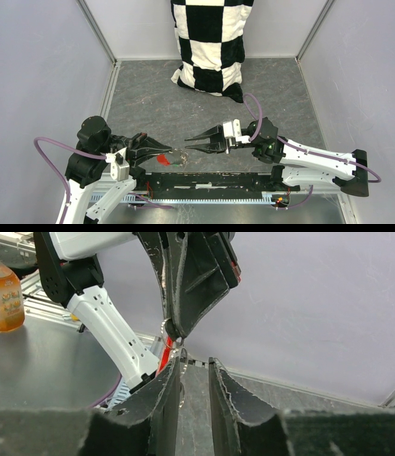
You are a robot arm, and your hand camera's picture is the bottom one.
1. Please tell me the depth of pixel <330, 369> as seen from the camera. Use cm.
82.0 centimeters.
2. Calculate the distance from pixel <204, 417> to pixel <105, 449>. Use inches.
23.4 inches.
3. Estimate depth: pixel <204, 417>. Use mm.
614 millimeters.
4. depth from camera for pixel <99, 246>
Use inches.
15.1 inches.
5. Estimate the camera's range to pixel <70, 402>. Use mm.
550 millimeters.
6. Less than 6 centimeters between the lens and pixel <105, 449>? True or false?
True.
